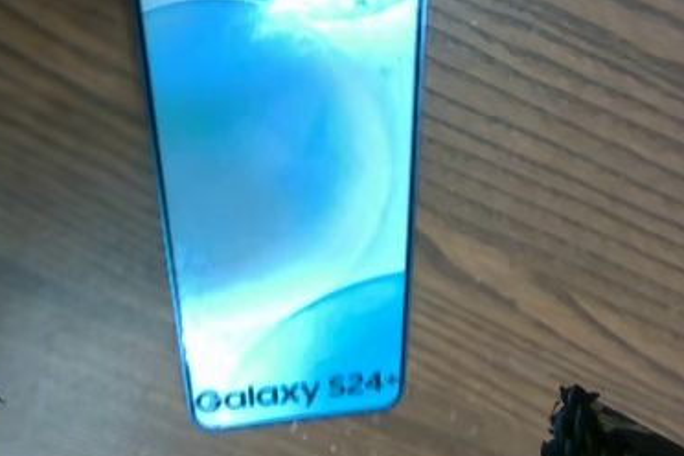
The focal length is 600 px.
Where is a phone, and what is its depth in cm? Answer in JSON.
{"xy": [280, 8], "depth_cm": 15.5}
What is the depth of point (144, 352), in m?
0.201
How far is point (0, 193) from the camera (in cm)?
17.3
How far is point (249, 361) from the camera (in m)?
0.197
